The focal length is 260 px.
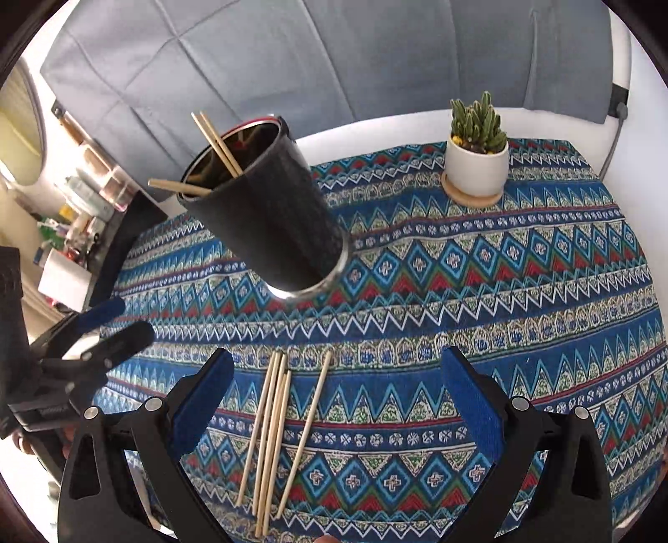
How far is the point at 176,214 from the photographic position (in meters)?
0.65

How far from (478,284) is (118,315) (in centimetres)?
35.4

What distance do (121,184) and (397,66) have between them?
713 mm

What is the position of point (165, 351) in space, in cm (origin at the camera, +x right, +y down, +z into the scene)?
(-25.2, 11.0, 31.6)

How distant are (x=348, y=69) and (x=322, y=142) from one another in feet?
0.51

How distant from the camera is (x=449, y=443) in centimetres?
17.0

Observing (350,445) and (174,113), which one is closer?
(350,445)

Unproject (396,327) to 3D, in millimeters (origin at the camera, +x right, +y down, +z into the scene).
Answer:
(59, 46, 234)

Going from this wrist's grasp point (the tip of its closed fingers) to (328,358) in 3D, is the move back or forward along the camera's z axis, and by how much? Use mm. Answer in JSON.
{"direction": "forward", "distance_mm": 111}

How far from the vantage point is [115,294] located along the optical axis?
17.58 inches

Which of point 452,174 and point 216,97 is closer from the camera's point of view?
point 452,174

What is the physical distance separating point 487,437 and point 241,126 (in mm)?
277

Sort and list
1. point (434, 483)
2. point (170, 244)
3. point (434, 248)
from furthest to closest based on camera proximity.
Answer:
1. point (170, 244)
2. point (434, 248)
3. point (434, 483)

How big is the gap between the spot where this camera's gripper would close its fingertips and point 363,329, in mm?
118

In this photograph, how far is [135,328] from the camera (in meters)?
0.12

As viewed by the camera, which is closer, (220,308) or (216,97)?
(220,308)

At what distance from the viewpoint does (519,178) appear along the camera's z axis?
260 millimetres

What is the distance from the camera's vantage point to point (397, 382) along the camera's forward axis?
211 millimetres

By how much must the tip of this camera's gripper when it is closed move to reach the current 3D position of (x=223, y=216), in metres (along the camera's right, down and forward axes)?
(-0.081, -0.081, 0.042)

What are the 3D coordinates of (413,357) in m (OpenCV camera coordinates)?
(0.073, 0.072, 0.218)

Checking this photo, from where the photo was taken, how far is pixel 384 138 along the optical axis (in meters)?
0.38

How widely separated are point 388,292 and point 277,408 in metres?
0.16

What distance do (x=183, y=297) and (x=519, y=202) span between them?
0.50 m

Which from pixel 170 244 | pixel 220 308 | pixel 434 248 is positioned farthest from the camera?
pixel 170 244

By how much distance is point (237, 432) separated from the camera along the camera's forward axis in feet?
0.76

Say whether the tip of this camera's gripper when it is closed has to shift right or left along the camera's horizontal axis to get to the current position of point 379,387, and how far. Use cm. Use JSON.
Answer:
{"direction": "right", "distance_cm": 4.0}

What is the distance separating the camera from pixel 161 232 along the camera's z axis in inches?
18.97
